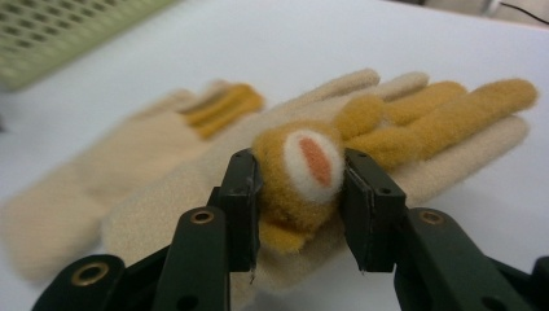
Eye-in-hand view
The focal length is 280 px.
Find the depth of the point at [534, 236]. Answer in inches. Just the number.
6.4
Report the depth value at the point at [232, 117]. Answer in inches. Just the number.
9.1
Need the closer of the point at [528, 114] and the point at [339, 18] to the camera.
point at [528, 114]
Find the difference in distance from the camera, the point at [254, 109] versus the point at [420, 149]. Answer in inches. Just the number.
5.3
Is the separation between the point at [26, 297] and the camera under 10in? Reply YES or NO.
YES
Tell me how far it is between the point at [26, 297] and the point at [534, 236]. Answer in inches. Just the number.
12.1
